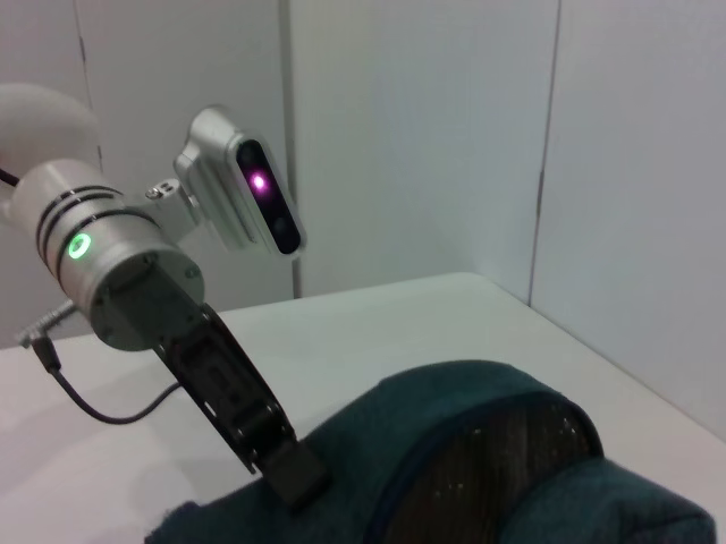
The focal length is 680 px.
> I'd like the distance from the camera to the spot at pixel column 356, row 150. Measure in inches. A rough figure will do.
That's 42 inches.
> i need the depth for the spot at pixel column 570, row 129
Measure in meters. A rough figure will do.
Estimated at 0.62 meters.
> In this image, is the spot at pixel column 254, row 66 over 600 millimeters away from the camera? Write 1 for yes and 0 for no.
1
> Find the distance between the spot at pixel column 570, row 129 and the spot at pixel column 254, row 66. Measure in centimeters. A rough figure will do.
Around 78 centimeters.
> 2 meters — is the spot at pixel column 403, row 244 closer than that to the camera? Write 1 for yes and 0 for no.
1
